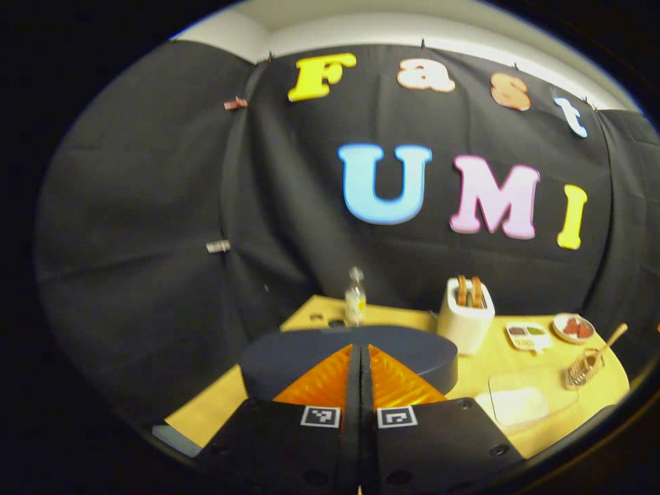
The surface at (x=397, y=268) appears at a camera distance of 721 millimeters.
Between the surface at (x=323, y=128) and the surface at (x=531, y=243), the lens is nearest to the surface at (x=531, y=243).
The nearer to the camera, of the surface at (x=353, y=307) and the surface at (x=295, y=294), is the surface at (x=353, y=307).
